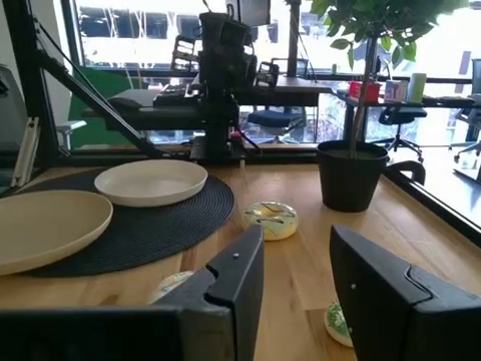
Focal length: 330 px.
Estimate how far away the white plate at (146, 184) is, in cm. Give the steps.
Actual span ≈ 18.9 cm
Edges: (97, 188), (206, 178)
Span in the image = √((206 − 97)² + (188 − 178)²) = 109 px
Depth = focal length × actual span ÷ span in the image = 330 × 18.9 ÷ 109 = 57.2 cm
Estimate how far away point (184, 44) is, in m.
0.53
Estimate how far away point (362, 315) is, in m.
0.08
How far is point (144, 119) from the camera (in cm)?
99.1
